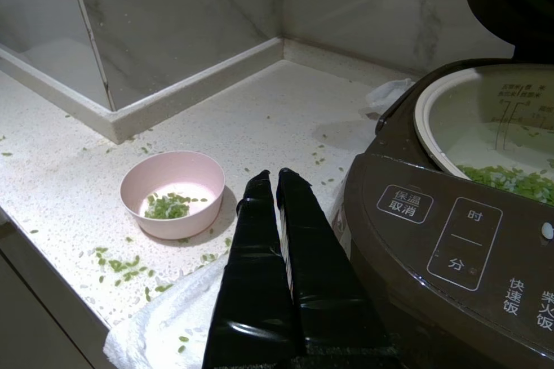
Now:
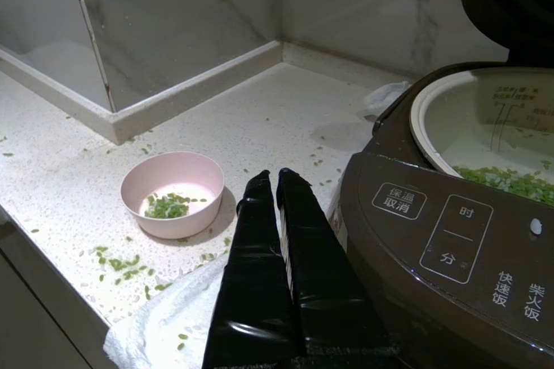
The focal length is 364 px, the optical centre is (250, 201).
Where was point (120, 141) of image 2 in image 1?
[120, 140]
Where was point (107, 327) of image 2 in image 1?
[108, 329]
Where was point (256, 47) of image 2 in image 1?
[256, 44]
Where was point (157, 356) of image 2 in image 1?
[157, 359]
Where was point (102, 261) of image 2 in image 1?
[102, 262]
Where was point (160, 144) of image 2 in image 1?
[160, 143]
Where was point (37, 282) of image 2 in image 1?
[37, 282]
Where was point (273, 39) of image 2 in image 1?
[273, 36]
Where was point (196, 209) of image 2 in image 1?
[197, 209]
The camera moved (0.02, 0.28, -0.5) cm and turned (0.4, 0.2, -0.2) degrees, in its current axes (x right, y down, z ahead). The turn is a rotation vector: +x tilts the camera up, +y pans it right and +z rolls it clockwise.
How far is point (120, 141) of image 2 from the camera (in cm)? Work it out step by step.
Match in image 1: (120, 140)
Lens distortion: small
Corrected for the turn = (120, 140) rotated by (-0.4, -0.2, 0.2) degrees = (119, 142)
Parallax in x = 119 - 120 = -1 px, too small to triangulate
Depth: about 54.4 cm
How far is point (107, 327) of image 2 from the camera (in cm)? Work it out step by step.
Match in image 1: (108, 329)
Lens distortion: small
Corrected for the turn = (108, 329) rotated by (-0.4, -0.2, 0.2) degrees = (106, 332)
Parallax in y = 332 - 327 = 5 px, too small to triangulate
Depth: about 34.1 cm
